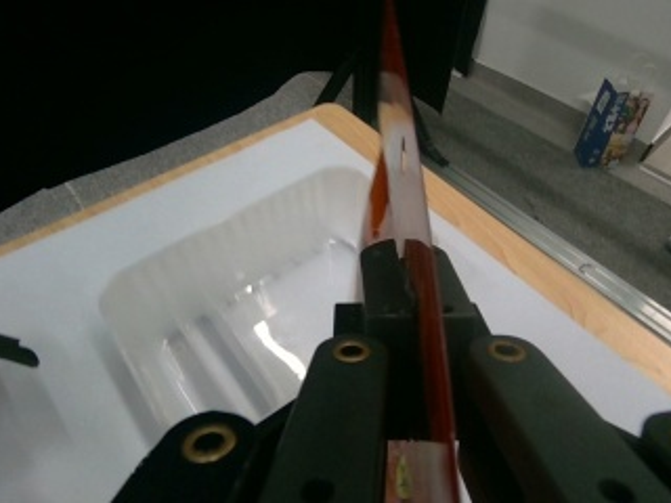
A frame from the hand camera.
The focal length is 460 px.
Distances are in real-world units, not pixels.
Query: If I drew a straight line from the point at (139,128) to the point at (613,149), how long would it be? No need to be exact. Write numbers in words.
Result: one hundred forty-eight centimetres
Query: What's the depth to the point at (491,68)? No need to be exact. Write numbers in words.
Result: one hundred eighty centimetres
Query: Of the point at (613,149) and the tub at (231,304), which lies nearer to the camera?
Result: the tub at (231,304)
